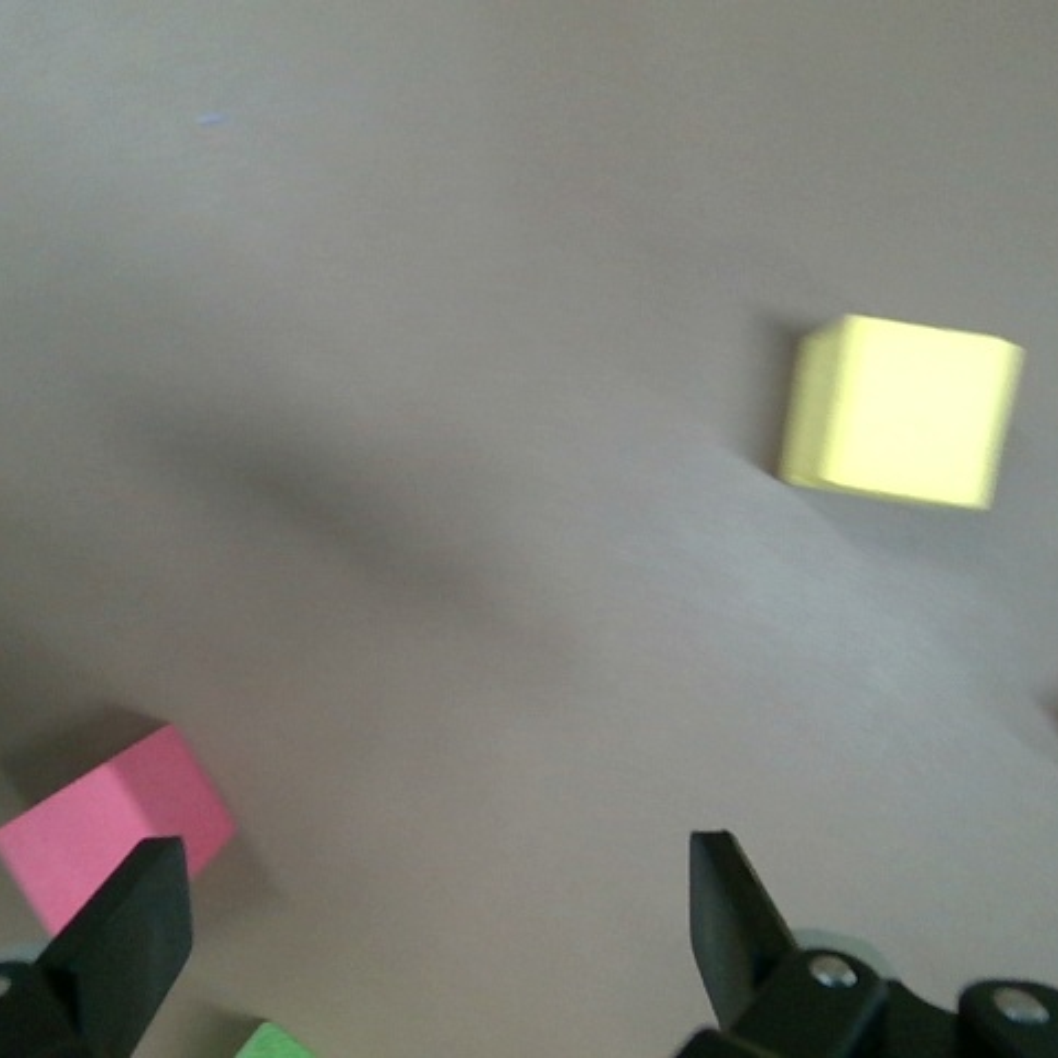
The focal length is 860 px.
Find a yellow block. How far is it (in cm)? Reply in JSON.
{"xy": [900, 406], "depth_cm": 31.5}
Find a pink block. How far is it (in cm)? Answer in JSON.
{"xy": [150, 792], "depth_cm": 35.6}
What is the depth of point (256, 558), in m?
0.392
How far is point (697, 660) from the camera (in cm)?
38.3
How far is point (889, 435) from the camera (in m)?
0.316
